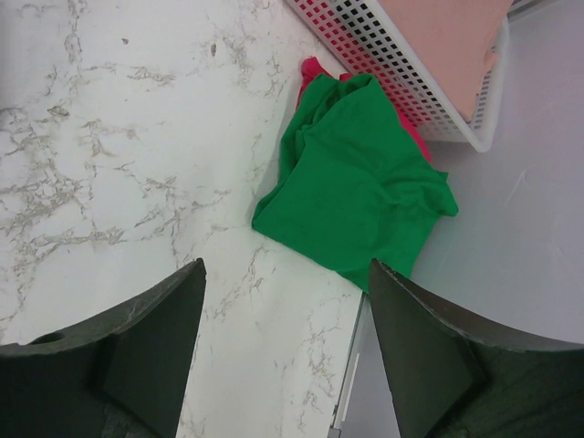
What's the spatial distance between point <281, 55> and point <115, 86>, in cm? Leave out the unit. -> 18.3
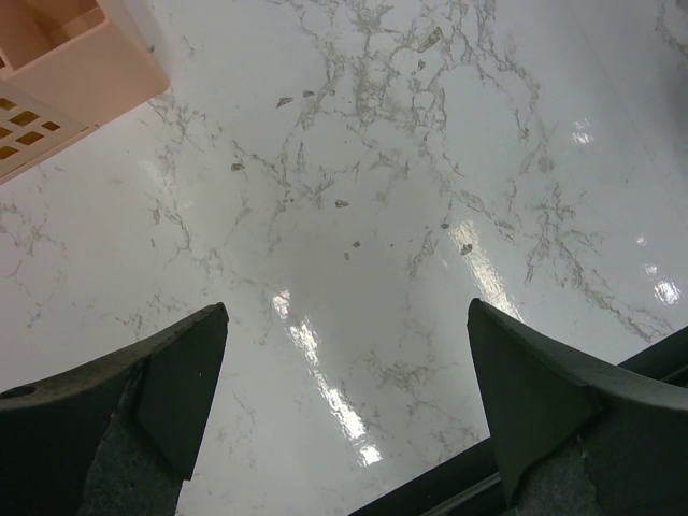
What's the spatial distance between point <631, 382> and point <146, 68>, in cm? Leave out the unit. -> 32.7
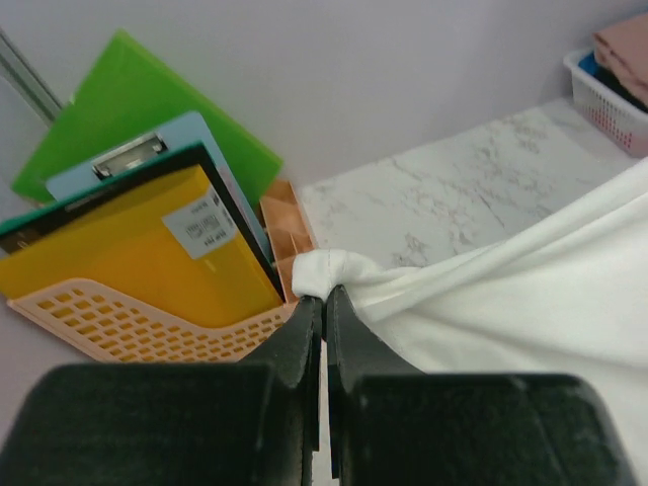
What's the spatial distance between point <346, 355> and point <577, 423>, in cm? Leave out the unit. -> 5.4
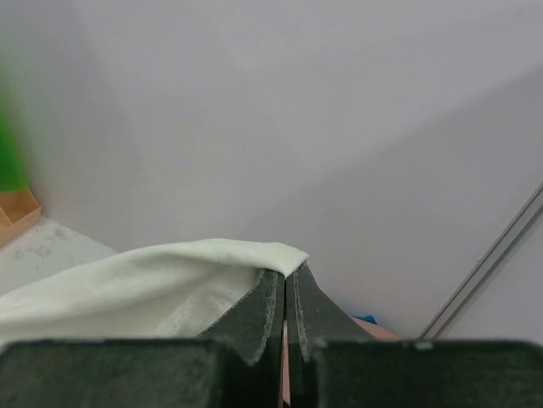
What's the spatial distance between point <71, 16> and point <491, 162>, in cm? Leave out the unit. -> 78.3
